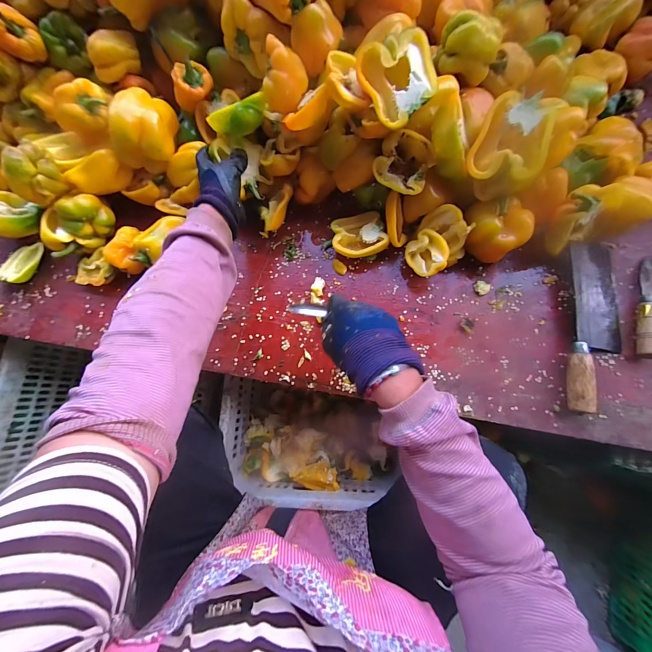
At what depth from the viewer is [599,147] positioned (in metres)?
0.443

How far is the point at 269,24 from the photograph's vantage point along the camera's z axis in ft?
1.409

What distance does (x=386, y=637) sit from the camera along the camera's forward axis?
210 millimetres

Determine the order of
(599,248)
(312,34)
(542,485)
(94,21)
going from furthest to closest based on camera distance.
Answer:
(542,485), (94,21), (599,248), (312,34)

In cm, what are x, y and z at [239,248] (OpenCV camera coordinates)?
(-16.2, -14.6, 52.8)

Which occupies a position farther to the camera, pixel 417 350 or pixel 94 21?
pixel 94 21

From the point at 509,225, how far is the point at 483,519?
40.0cm

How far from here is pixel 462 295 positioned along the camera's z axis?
1.536ft

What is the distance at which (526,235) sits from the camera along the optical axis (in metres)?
0.419

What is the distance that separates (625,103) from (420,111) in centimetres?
48.7

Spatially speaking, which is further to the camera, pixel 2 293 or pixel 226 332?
pixel 2 293

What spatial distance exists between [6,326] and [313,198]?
0.610m

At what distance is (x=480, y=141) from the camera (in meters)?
0.396

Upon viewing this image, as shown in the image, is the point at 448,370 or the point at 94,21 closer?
the point at 448,370

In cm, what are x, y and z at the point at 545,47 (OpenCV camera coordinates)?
(34.4, -43.7, 44.1)

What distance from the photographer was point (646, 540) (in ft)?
2.073

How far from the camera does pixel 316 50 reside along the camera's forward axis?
424mm

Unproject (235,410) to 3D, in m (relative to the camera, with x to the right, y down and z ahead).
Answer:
(-0.175, 0.164, 0.540)

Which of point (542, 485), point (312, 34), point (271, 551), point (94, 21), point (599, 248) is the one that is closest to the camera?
point (271, 551)

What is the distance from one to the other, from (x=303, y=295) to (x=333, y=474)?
34.7cm

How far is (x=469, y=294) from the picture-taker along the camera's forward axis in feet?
1.537

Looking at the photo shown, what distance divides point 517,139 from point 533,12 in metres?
0.254

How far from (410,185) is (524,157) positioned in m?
0.152
